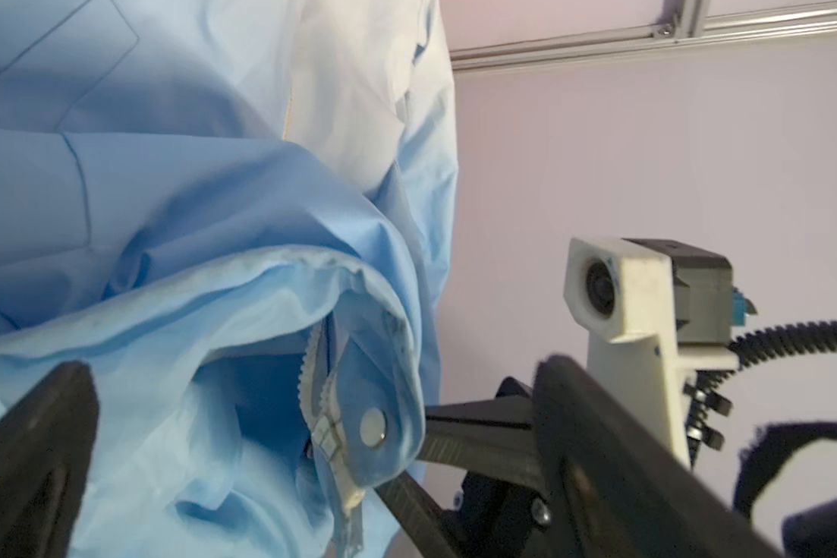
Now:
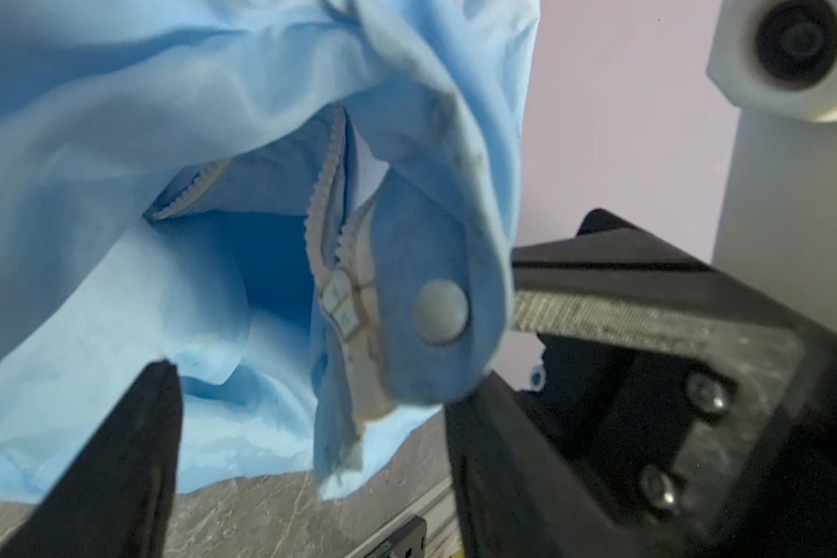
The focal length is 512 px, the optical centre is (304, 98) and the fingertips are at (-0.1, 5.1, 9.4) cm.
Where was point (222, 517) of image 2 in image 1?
out of view
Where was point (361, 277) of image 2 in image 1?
[335, 416]
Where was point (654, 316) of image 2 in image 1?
[514, 461]
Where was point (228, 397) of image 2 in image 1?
[222, 520]
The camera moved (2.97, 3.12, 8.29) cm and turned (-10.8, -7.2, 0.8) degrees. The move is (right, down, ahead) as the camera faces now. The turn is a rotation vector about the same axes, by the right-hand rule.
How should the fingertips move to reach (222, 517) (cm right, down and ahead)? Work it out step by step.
Match in image 1: out of view, so can't triangulate
Estimated depth ≈ 25.5 cm
Right of the camera ≈ -4.1 cm
Down from the camera ≈ 19.5 cm
From the fingertips = (right, down, depth) − fingertips = (-4.1, 19.5, 25.5) − (-0.1, 5.1, 9.4) = (-4.0, 14.4, 16.1) cm
Would the fingertips close on that exact spot? no
